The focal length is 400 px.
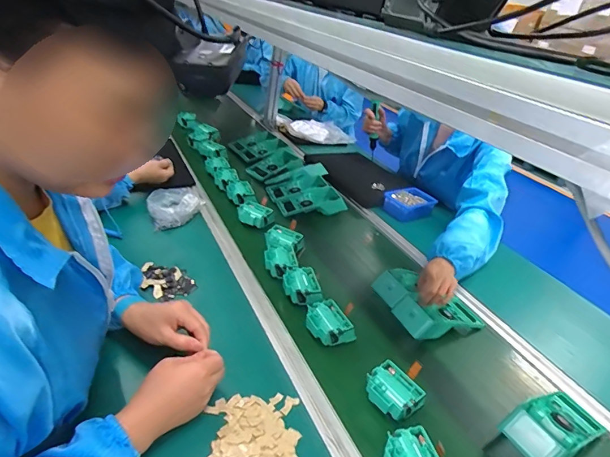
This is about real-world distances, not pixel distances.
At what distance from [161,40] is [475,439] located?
2.188 ft

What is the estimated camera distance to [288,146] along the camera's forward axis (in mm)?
1352

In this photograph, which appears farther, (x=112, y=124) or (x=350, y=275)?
(x=350, y=275)

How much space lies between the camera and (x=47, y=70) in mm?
299

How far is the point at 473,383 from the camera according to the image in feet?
2.251

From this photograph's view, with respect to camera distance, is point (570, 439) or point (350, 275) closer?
point (570, 439)

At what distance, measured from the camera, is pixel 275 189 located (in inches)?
44.79

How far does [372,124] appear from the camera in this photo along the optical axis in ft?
4.127

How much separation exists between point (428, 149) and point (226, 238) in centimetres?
70.0

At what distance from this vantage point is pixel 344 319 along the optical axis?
694mm

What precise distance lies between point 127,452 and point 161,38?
43.4 cm

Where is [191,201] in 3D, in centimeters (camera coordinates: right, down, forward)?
(-27.3, -6.6, 96.0)

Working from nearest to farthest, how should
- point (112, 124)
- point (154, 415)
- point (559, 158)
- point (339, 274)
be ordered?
point (559, 158) < point (112, 124) < point (154, 415) < point (339, 274)

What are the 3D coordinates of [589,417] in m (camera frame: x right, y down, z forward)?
(0.451, 0.299, 0.632)

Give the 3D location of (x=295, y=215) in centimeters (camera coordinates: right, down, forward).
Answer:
(-2.4, -3.3, 103.8)

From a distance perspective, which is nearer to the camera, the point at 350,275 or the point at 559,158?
the point at 559,158

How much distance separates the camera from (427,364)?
707 mm

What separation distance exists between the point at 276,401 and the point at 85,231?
0.353m

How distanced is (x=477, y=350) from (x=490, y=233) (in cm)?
29.6

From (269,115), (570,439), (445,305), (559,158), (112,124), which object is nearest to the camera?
(559,158)

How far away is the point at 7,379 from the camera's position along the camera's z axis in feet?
1.091

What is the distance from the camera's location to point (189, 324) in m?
0.589

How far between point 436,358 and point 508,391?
0.407 ft
